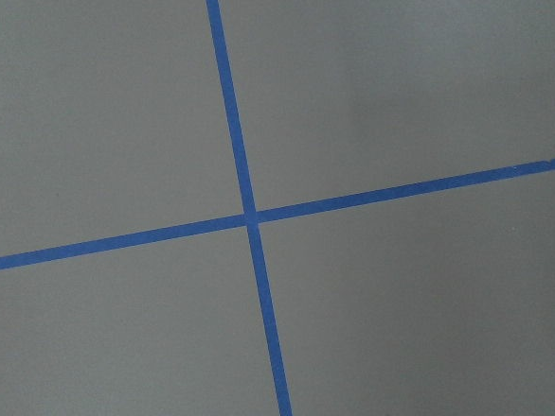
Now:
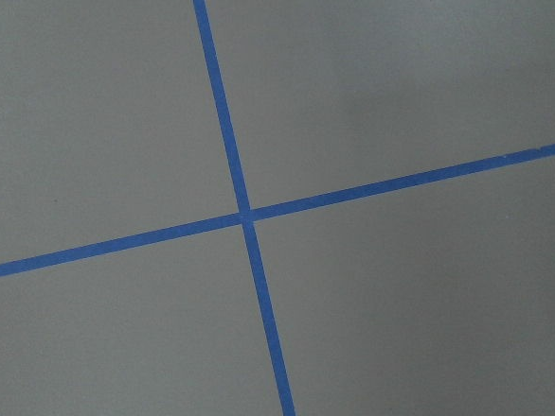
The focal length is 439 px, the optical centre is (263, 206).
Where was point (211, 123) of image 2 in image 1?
[219, 121]
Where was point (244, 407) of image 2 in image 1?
[242, 409]
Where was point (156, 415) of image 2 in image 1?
[154, 413]
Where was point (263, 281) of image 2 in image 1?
[266, 284]
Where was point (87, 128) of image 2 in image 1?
[92, 121]
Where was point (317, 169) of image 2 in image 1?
[325, 173]
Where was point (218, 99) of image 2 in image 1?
[227, 97]
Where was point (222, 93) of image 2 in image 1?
[231, 90]
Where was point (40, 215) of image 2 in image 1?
[41, 208]
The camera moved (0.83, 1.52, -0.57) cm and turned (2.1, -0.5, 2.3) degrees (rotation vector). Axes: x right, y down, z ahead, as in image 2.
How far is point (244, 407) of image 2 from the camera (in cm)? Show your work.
In image 1: (242, 409)
Lens distortion: small
Corrected for the turn = (242, 409) rotated by (-2.1, 0.5, -2.3) degrees = (254, 429)
Shift in y = 429 - 407 = 22 px
Pixels from centre = 429 - 206 = 223 px
Depth = (focal length · move down - pixels from centre · move ahead) / shift = (439 · 1.52 - 223 · (-0.57)) / 22 = (667.28 - (-127.11)) / 22 = 794.39 / 22 = 36.1 cm
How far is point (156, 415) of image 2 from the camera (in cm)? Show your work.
In image 1: (154, 413)
Lens distortion: small
Corrected for the turn = (154, 413) rotated by (-2.1, 0.5, -2.3) degrees = (165, 437)
Shift in y = 437 - 415 = 22 px
Pixels from centre = 437 - 206 = 231 px
Depth = (focal length · move down - pixels from centre · move ahead) / shift = (439 · 1.52 - 231 · (-0.57)) / 22 = (667.28 - (-131.67)) / 22 = 798.95 / 22 = 36.3 cm
